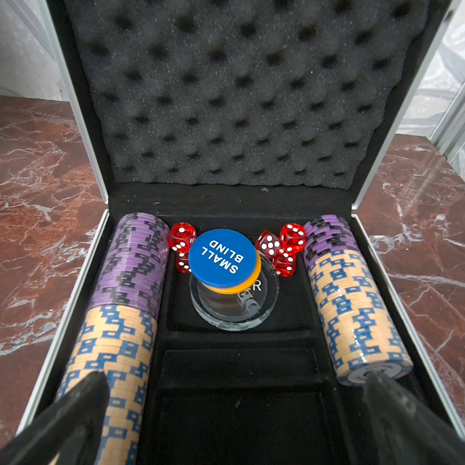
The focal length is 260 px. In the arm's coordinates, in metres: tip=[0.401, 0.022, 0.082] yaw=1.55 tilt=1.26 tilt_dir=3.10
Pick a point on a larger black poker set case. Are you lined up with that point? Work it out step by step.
Larger black poker set case: pixel (238, 102)
Where the gripper would land if lowered vertically: (226, 426)
Gap right in the image ~ -0.001 m
Gap up in the image ~ 0.147 m
Image right, in the arm's axes = (cos(yaw), sin(yaw)) = (cos(1.55), sin(1.55)) = (0.021, 1.000)
Image up, in the arm's axes = (-sin(yaw), cos(yaw)) = (-1.000, 0.021)
Move = gap right * image right + gap up * image up = -0.001 * (0.021, 1.000) + 0.147 * (-1.000, 0.021) = (-0.147, 0.002) m
Target = tip + move = (0.401, 0.022) + (-0.147, 0.002) = (0.254, 0.024) m
Length of the move = sqrt((-0.147)**2 + 0.002**2) = 0.147 m
Lined up (within 0.02 m)? 0.147 >= 0.02, so no
